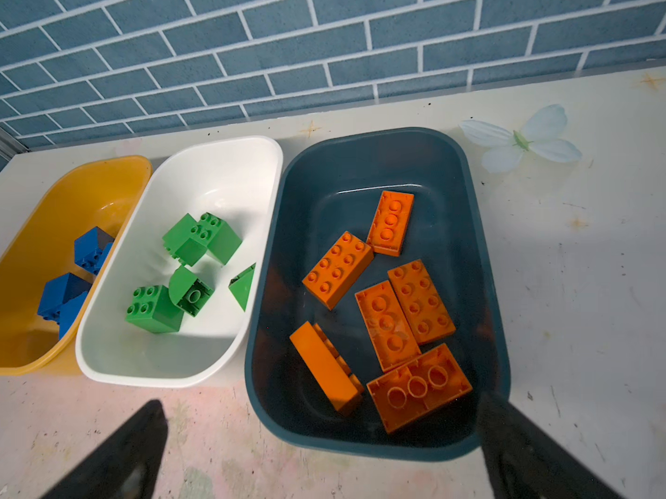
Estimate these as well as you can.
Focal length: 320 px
[request] Of the white tub at (218, 178) and the orange brick at (428, 383), which would the gripper's fingertips have to travel a shorter distance to reach?
(a) the orange brick (b) the white tub
[reply] a
[request] relative to the orange brick at (428, 383), is the green brick at (153, 312) left or right in the picture?
(a) left (b) right
[reply] a
[request] Relative to the photo, should the green brick at (153, 312) be pushed down or up so it arrives at the white tub at (218, 178)?
(a) up (b) down
[reply] a
